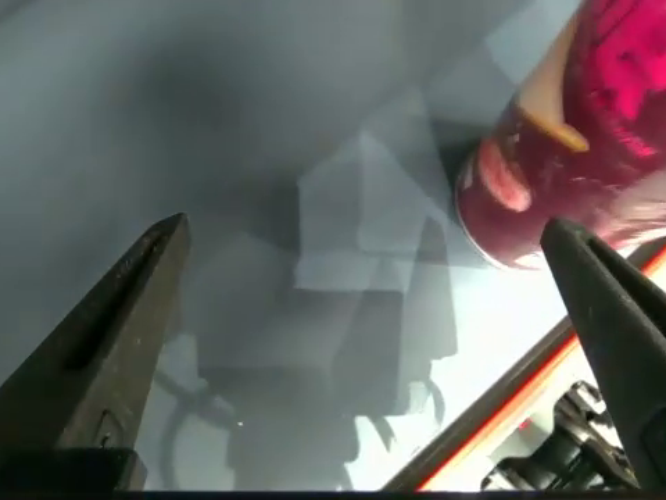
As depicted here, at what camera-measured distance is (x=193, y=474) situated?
0.568 ft

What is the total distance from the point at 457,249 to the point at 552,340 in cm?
5.5

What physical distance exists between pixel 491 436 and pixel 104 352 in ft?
0.498

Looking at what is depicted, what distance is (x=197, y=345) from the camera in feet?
0.605

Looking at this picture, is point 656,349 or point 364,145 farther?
point 364,145

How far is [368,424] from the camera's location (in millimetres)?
178

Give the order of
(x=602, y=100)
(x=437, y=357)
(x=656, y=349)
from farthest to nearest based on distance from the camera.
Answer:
(x=437, y=357) → (x=602, y=100) → (x=656, y=349)

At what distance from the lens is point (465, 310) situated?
190 millimetres

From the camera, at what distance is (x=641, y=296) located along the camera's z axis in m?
0.095

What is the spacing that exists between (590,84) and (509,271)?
10.2 centimetres

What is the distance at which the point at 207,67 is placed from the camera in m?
0.213

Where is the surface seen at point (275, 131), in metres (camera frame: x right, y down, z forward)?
(-0.026, -0.054, 0.206)

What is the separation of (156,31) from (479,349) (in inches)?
8.17

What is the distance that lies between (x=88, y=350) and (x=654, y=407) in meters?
0.105

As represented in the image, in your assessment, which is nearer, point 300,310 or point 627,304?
point 627,304

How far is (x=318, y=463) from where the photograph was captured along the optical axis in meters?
0.174

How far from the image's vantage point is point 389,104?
21.2 cm

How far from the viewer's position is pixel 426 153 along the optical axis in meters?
0.206

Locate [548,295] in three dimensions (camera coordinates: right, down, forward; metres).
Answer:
(0.091, 0.019, 0.193)

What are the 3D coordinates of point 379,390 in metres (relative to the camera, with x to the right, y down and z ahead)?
(0.018, 0.056, 0.181)

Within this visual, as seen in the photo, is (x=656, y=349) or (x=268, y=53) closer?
(x=656, y=349)

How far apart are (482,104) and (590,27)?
0.382 ft

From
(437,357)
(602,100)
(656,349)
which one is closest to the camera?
(656,349)
